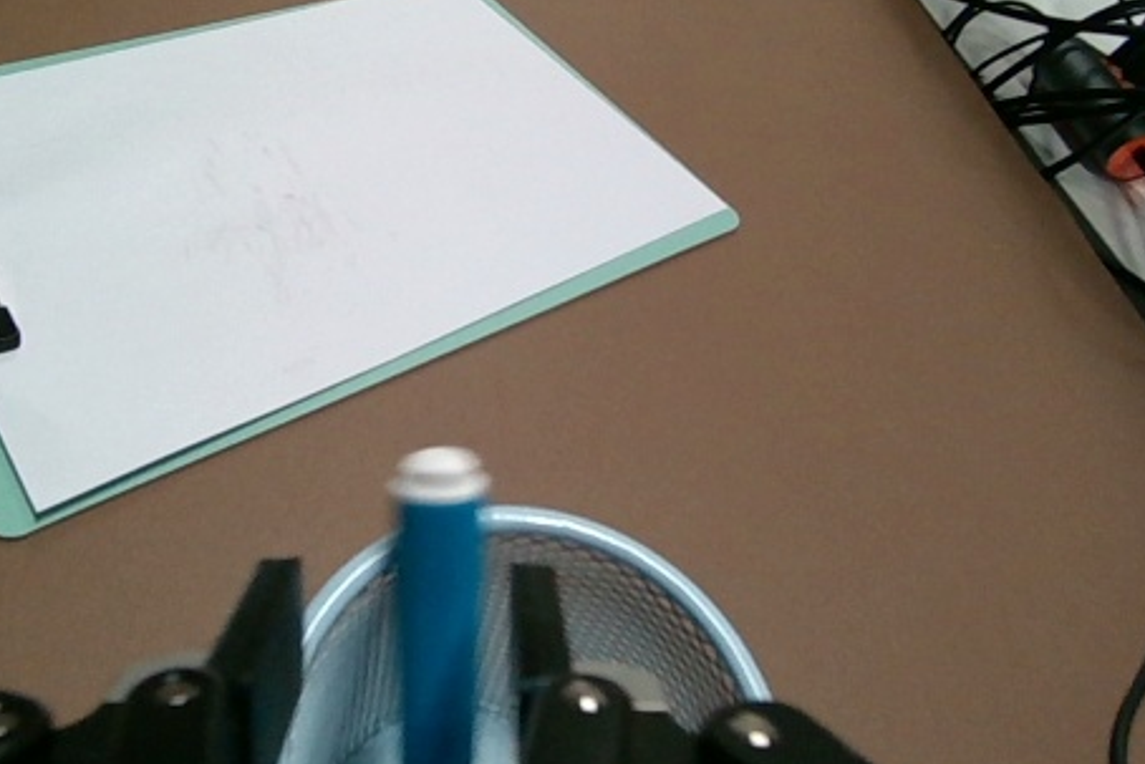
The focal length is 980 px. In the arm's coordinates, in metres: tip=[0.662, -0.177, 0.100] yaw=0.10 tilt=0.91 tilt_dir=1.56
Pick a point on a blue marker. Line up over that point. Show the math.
Blue marker: at (440, 669)
Spot straight below the gripper: (410, 621)
Offset right in the picture ≈ 0.004 m
Offset up in the picture ≈ -0.013 m
Picture right, in the arm's axes = (cos(yaw), sin(yaw)) = (cos(0.10), sin(0.10)) = (0.995, 0.100)
Picture up, in the arm's axes = (-sin(yaw), cos(yaw)) = (-0.100, 0.995)
Move = offset right * picture right + offset up * picture up = 0.004 * (0.995, 0.100) + (-0.013) * (-0.100, 0.995) = (0.005, -0.013) m
Goal = tip + move = (0.662, -0.177) + (0.005, -0.013) = (0.667, -0.190) m
Length of the move = sqrt(0.005^2 + (-0.013)^2) = 0.014 m
Lined up already (within 0.02 m)? 0.014 < 0.02, so yes
